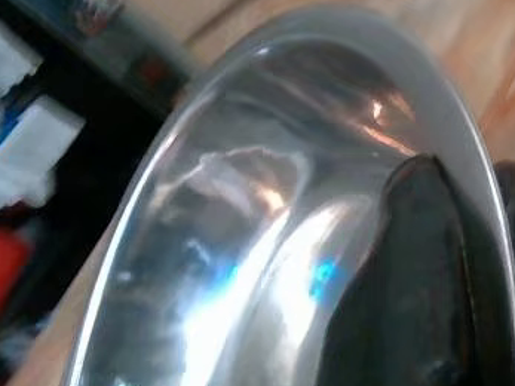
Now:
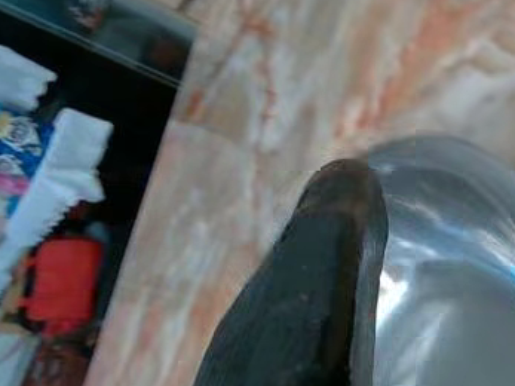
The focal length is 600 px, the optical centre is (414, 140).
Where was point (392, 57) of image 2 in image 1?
hidden
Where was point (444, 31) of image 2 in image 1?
hidden
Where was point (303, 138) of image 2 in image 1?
hidden
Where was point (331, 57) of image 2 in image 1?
hidden
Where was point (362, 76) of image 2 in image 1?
hidden
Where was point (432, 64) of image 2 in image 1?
hidden
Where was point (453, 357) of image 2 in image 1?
out of view
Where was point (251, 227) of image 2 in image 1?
hidden
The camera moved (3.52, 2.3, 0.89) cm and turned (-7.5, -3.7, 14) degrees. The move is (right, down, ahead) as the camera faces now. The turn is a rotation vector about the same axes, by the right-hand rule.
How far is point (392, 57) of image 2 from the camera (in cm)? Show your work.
In image 1: hidden, so can't triangulate
Estimated depth ≈ 32.3 cm
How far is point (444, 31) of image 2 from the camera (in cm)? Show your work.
In image 1: hidden, so can't triangulate
Estimated depth ≈ 28.4 cm
